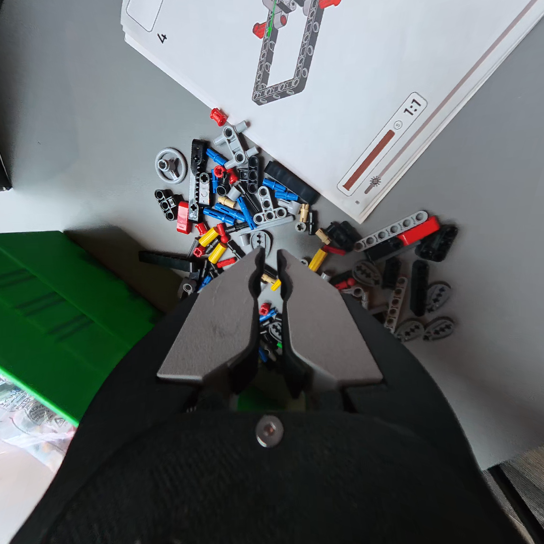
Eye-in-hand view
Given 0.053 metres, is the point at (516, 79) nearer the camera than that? no
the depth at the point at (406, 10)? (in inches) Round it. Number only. 5
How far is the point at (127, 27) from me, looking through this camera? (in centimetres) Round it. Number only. 14
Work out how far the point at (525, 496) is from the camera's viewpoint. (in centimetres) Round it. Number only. 106
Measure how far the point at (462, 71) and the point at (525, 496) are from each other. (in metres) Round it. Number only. 1.84
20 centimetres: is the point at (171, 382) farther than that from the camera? no
